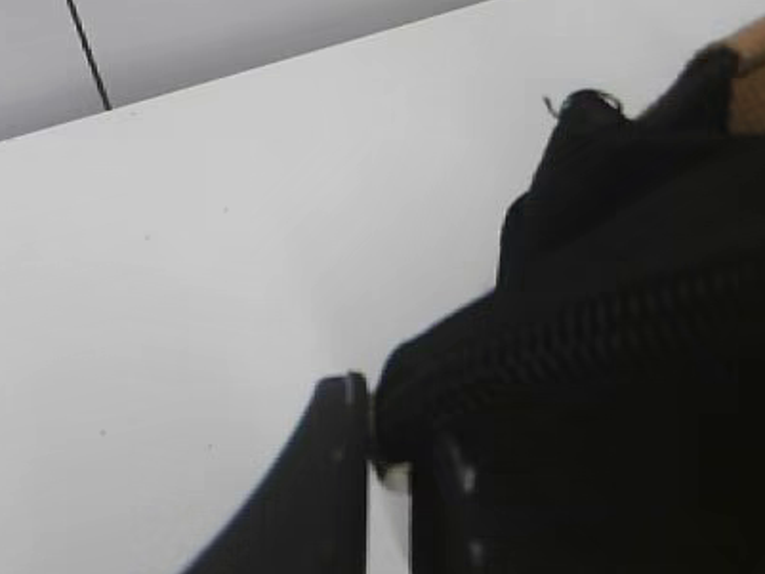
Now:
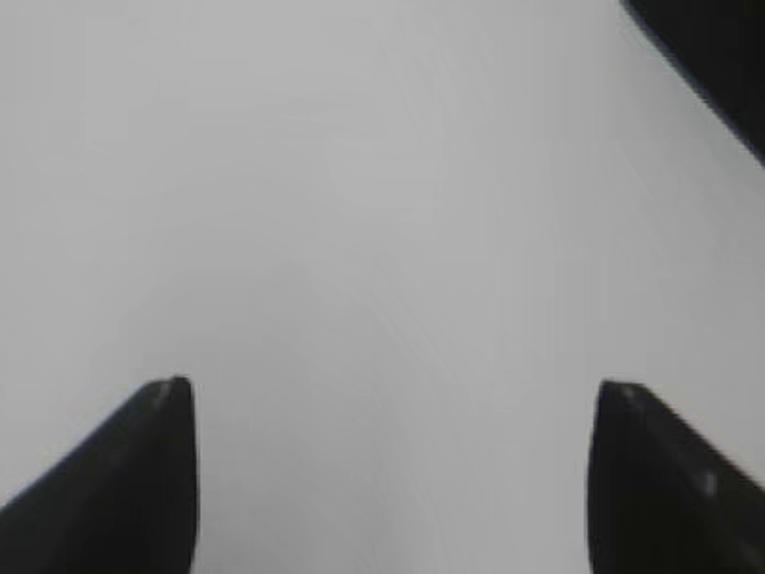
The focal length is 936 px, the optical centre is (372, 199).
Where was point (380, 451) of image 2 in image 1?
out of view
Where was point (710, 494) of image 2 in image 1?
on the gripper
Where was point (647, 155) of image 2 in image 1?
out of view
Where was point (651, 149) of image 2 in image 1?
out of view
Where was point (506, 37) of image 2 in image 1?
out of view
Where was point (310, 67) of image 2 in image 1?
out of view
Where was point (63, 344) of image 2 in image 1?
out of view
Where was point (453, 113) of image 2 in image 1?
out of view
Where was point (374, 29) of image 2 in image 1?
out of view
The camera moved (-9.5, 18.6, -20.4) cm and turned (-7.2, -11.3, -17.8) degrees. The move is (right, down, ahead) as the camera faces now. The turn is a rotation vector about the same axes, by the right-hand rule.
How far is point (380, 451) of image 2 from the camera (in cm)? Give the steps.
In image 1: out of view, so can't triangulate
Estimated depth ~ 35.0 cm
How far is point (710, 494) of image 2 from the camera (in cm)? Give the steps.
In image 1: it moves with the camera, so can't triangulate
Estimated depth ~ 8.9 cm
